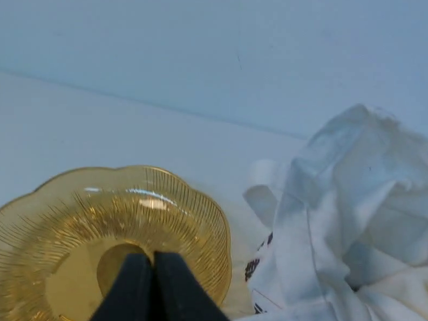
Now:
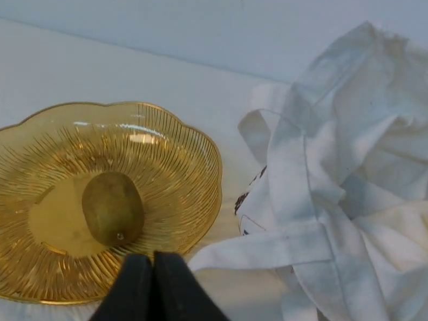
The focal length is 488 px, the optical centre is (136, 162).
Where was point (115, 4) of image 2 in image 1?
[118, 62]
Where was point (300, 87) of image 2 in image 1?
[300, 162]
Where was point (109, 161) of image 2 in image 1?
[120, 225]
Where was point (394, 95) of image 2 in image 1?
[392, 161]
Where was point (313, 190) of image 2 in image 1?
[319, 270]
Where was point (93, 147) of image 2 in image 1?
[104, 211]
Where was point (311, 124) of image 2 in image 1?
[313, 196]
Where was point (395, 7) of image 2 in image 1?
[388, 69]
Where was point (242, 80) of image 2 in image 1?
[244, 132]
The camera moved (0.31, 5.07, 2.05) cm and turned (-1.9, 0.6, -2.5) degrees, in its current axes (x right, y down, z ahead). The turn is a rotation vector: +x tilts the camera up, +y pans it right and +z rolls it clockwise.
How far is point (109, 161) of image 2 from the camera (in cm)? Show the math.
In image 1: (120, 225)
Lens distortion: small
With the camera's turn undone = (120, 225) rotated by (1.9, -0.6, 2.5) degrees = (113, 208)
Shift in y = 208 - 161 = 47 px
Pixels from centre = 208 - 162 = 46 px
Depth = (focal length * move down - pixels from centre * move ahead) / shift = (488 * 5.07 - 46 * 2.05) / 47 = (2474.16 - 94.3) / 47 = 2379.86 / 47 = 50.6 cm
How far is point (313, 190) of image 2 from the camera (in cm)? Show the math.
In image 1: (319, 270)
Lens distortion: small
With the camera's turn undone = (319, 270) rotated by (1.9, -0.6, 2.5) degrees = (307, 260)
Shift in y = 260 - 190 = 70 px
Pixels from centre = 260 - 162 = 98 px
Depth = (focal length * move down - pixels from centre * move ahead) / shift = (488 * 5.07 - 98 * 2.05) / 70 = (2474.16 - 200.9) / 70 = 2273.26 / 70 = 32.5 cm
